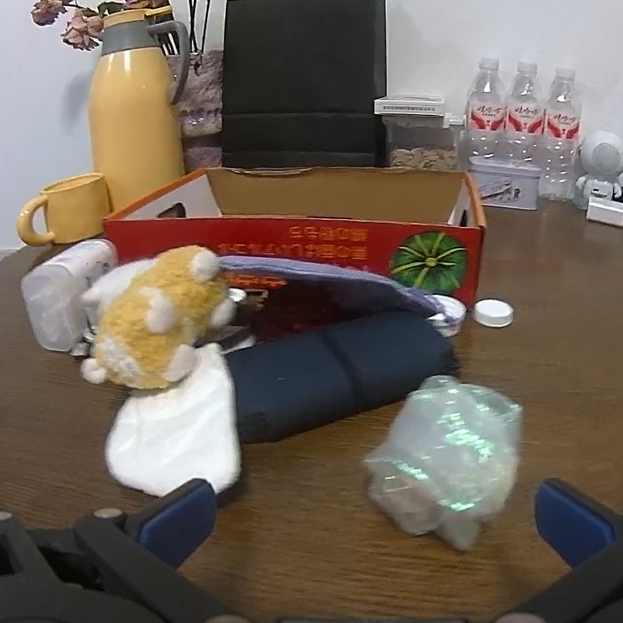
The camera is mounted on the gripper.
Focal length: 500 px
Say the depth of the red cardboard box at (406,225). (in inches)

The depth is 14.3 inches.

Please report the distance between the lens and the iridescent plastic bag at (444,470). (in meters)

0.183 meters or so.

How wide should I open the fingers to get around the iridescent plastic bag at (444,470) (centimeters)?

Best guess: 5.7 centimeters.

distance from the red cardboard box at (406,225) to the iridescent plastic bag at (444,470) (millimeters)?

approx 229 millimeters

